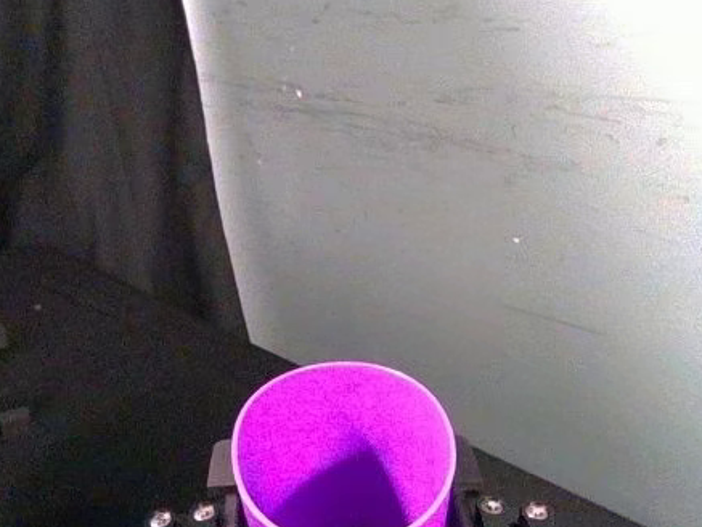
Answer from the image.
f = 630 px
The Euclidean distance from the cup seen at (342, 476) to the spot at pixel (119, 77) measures 84.5 cm.
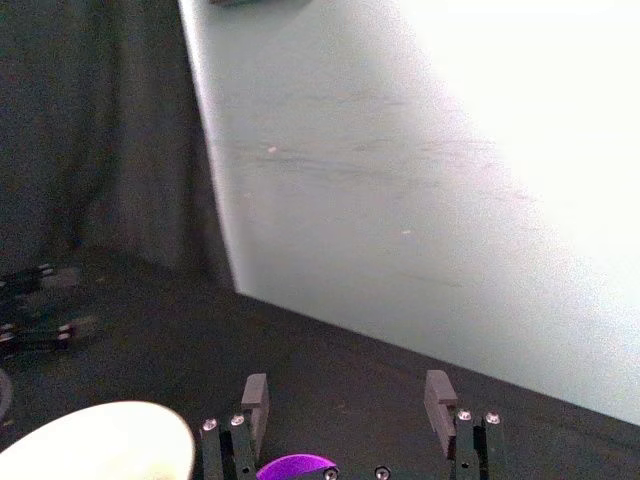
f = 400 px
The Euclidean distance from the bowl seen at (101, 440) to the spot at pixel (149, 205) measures 70.5 cm.
